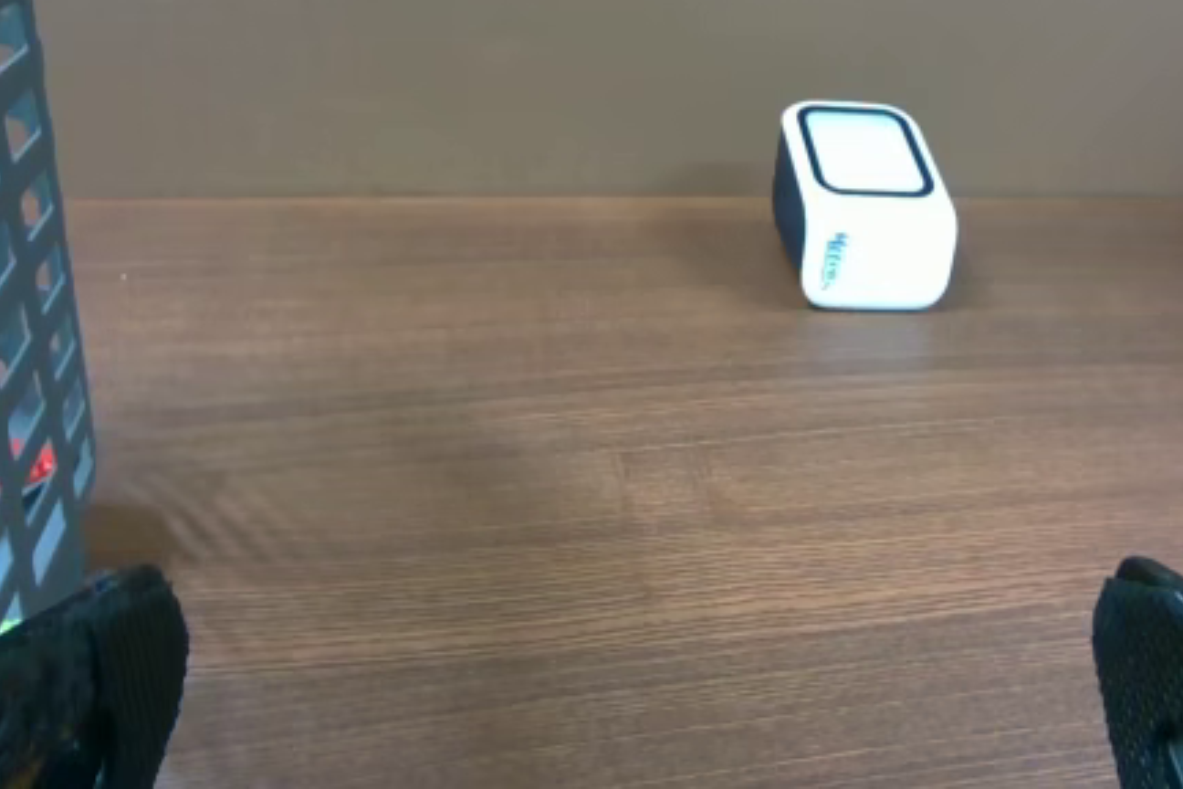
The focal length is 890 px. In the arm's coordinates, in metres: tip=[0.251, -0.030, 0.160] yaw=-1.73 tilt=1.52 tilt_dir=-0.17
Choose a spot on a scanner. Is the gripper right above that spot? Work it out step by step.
Scanner: pixel (863, 204)
Spot straight below the gripper: below the image
Gap right in the image ≈ 0.132 m
Gap up in the image ≈ 0.395 m
Image right, in the arm's axes = (cos(yaw), sin(yaw)) = (cos(-1.73), sin(-1.73)) = (-0.159, -0.987)
Image up, in the arm's axes = (-sin(yaw), cos(yaw)) = (0.987, -0.159)
Move = gap right × image right + gap up × image up = 0.132 × (-0.159, -0.987) + 0.395 × (0.987, -0.159) = (0.369, -0.193) m
New position = tip + move = (0.251, -0.030) + (0.369, -0.193) = (0.620, -0.223) m
Length of the move = √(0.369² + (-0.193)²) = 0.416 m
Lined up (within 0.02 m)? 0.416 ≥ 0.02, so no
